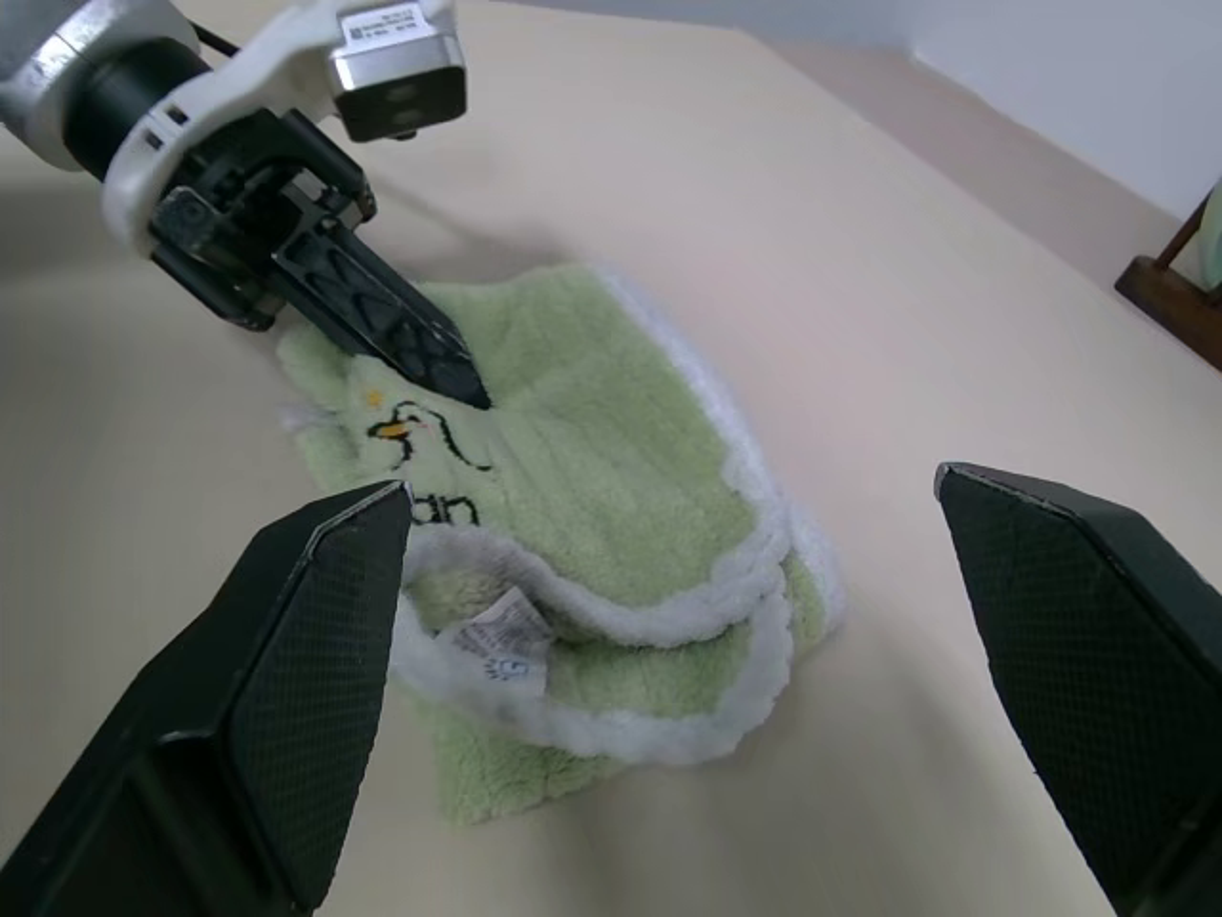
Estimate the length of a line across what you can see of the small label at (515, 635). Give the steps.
Real size ≈ 2.0 cm
Edge pixels: (480, 677), (536, 612)
Size in pixels = √((536 - 480)² + (677 - 612)²) = 86 px
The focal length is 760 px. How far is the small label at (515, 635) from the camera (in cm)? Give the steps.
Distance = focal length × real size / size in pixels = 760 × 2.0 / 86 = 17.7 cm
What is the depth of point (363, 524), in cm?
8.6
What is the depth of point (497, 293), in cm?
26.5
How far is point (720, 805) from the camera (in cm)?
16.6
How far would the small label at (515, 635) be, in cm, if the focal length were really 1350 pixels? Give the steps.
Distance = focal length × real size / size in pixels = 1350 × 2.0 / 86 = 31.4 cm
